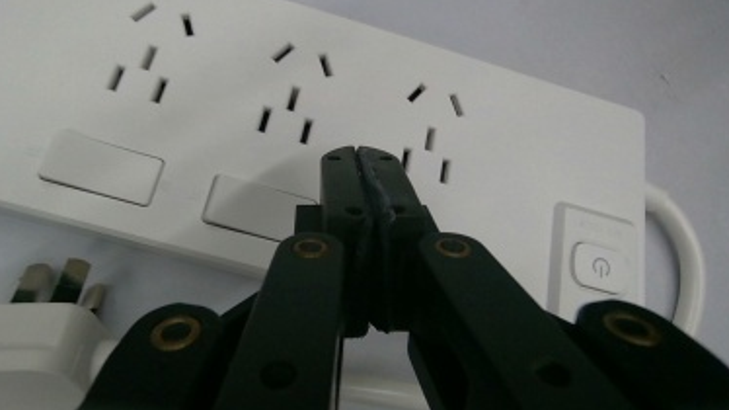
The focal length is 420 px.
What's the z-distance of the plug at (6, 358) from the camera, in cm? 8.8
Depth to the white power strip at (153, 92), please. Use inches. 4.8
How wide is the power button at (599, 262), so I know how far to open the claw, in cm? 1.2
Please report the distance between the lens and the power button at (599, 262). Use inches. 5.0
